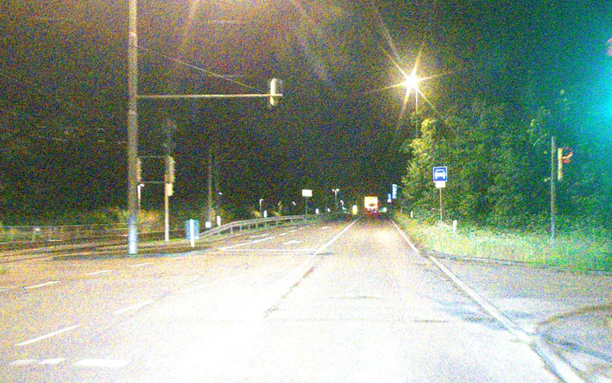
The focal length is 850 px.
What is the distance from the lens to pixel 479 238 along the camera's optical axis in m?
26.5

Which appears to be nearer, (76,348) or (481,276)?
(76,348)

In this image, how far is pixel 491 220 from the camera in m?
34.3

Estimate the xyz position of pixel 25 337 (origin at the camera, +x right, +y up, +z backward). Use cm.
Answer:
(-348, -173, -1072)

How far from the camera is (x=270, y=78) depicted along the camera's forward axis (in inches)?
960

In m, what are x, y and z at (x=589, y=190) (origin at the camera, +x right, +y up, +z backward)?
(10.06, 0.04, -29.96)

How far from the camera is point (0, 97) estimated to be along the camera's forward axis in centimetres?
5388

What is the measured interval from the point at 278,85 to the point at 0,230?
88.1 ft

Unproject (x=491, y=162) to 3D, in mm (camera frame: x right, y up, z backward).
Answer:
(7601, 1150, -34703)

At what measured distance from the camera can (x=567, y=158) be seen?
81.0 ft

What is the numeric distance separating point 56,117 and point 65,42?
7944 mm

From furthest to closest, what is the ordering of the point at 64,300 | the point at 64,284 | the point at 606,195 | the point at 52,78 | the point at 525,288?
the point at 52,78, the point at 606,195, the point at 64,284, the point at 525,288, the point at 64,300

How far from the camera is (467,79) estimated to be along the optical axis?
125ft

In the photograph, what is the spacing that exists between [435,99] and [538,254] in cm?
2938

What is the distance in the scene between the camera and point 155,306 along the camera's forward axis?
13.9 m

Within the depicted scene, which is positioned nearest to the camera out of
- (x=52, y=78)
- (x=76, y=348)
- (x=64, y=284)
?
(x=76, y=348)

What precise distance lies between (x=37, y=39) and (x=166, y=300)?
48156 millimetres

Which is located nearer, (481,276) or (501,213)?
(481,276)

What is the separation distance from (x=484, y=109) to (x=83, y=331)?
26143 millimetres

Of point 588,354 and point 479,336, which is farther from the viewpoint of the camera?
point 479,336

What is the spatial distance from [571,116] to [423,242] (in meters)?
7.76

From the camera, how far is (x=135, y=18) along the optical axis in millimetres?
29985

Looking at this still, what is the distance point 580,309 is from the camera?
13600mm
